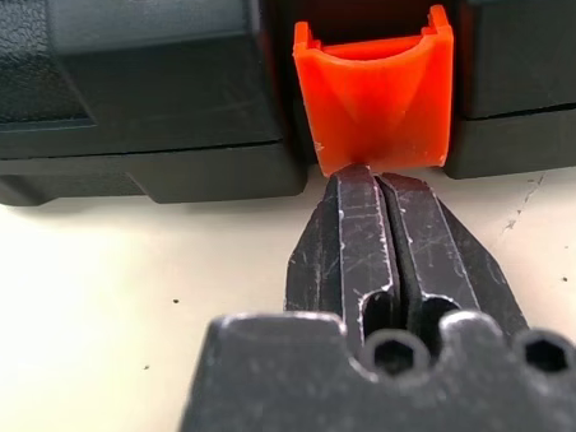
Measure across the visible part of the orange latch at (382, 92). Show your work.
Actual size ~ 2.7 cm
Opposite edges: (303, 102), (452, 84)
Size in pixels = sqrt((452 - 303)**2 + (102 - 84)**2) = 150 px
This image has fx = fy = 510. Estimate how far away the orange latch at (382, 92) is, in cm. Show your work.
Depth = focal length * actual size / size in pixels = 510 * 2.7 / 150 = 9.2 cm
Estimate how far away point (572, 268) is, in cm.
11.0
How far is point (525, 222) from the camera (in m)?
0.116
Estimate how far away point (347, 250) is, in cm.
6.7
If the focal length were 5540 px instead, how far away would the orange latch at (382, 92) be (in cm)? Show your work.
Depth = focal length * actual size / size in pixels = 5540 * 2.7 / 150 = 99.7 cm
